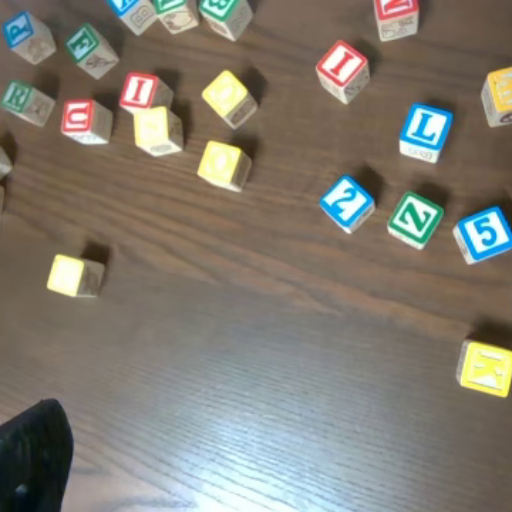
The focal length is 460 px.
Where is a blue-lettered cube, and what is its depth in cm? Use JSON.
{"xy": [428, 121], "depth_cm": 33.1}
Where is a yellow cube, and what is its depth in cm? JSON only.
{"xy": [485, 367], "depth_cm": 30.4}
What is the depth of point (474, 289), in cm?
34.0
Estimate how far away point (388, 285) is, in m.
0.355
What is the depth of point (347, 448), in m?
0.348
